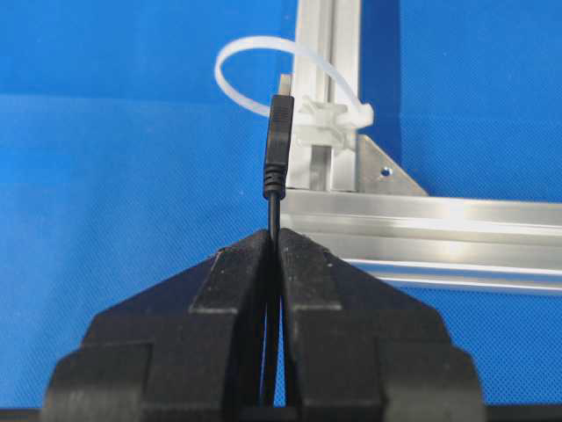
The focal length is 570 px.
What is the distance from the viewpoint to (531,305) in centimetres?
23.4

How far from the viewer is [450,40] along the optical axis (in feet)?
0.973

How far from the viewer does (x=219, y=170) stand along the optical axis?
270mm

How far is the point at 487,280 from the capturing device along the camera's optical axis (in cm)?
22.7

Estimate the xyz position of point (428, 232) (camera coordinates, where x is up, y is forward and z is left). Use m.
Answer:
(-0.005, 0.226, -0.060)

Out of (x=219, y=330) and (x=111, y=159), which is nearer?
(x=219, y=330)

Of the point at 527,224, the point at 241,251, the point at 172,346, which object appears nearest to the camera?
the point at 172,346

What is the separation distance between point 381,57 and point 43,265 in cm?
19.3

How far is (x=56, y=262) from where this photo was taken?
25.3cm

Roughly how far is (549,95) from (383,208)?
0.119 m

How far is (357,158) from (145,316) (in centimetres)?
17.2

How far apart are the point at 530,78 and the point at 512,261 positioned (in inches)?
4.49

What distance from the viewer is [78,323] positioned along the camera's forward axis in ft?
0.791

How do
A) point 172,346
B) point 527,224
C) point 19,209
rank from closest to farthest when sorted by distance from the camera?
point 172,346
point 527,224
point 19,209

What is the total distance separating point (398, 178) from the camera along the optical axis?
0.795 ft

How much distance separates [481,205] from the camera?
0.227 metres

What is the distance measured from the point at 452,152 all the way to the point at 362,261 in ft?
0.276

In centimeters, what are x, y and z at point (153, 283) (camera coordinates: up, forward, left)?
(-2.8, 24.8, 5.4)

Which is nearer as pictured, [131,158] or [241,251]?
[241,251]

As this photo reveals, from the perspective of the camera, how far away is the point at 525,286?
8.98 inches

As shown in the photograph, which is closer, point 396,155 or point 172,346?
point 172,346

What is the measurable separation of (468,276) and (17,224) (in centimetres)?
19.9

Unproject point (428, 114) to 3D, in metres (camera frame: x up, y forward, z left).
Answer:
(0.051, 0.277, -0.074)
